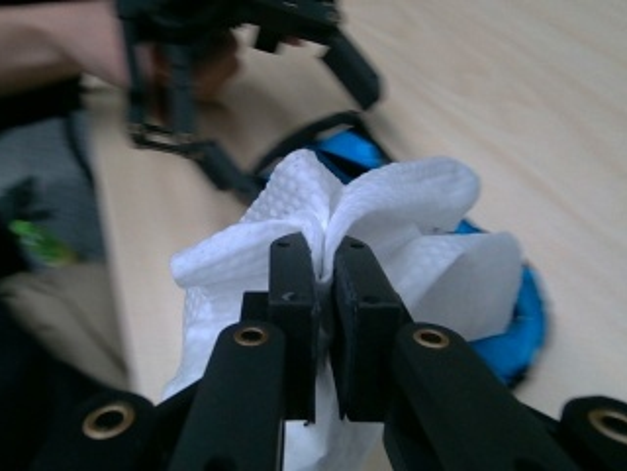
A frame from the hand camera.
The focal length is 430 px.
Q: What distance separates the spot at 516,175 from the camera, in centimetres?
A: It's roughly 23.0 centimetres from the lens.
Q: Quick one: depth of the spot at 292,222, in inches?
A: It's about 3.9 inches away.
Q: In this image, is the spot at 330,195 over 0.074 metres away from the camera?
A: Yes
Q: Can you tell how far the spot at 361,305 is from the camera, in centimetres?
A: Estimated at 7.0 centimetres.
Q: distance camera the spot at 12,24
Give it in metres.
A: Approximately 0.248 metres.
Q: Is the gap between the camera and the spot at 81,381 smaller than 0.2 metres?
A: No
